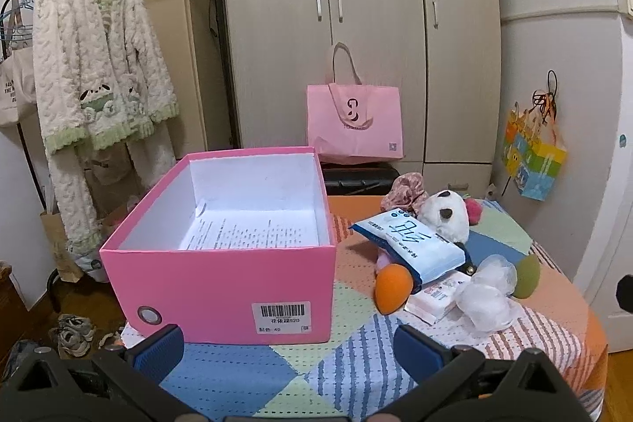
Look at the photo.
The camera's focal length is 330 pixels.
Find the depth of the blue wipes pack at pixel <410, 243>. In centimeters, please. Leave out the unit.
34.3

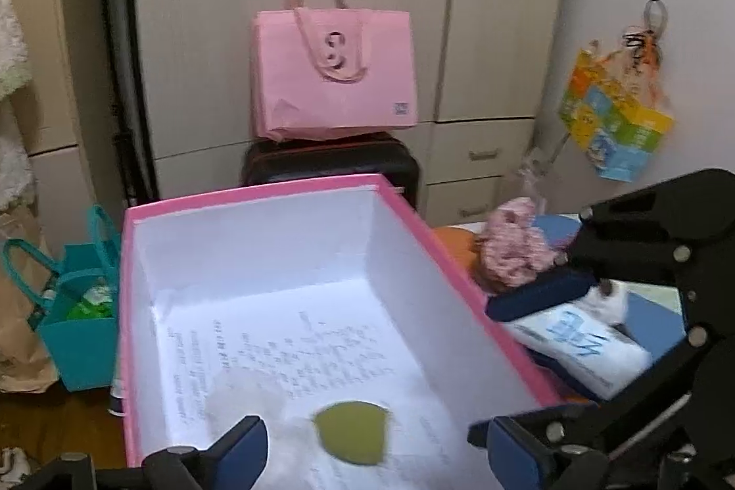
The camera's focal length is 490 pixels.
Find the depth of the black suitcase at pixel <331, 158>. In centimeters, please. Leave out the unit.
93.4

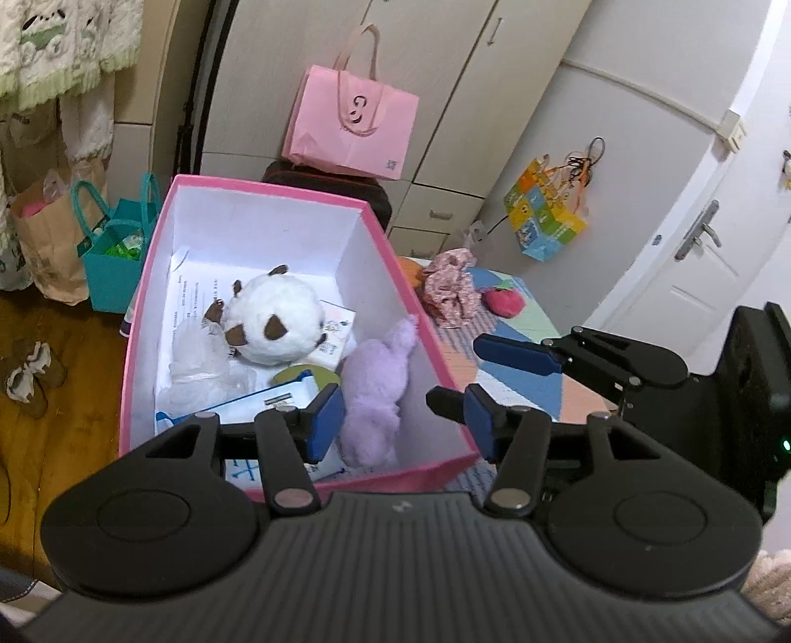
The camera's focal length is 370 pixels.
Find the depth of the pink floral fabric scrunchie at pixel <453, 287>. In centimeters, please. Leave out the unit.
46.4

